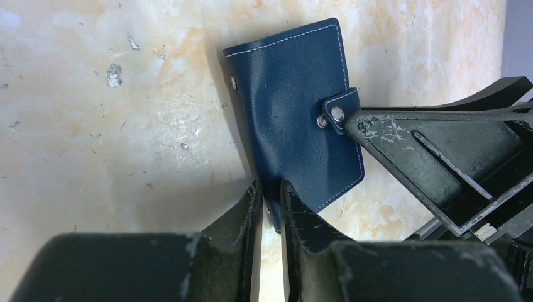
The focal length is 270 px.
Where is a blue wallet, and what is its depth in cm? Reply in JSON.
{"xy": [298, 100], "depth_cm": 14.3}
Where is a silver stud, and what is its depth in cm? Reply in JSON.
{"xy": [337, 113], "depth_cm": 15.3}
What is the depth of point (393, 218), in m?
0.264
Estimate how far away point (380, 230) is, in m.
0.251
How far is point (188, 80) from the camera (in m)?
0.123
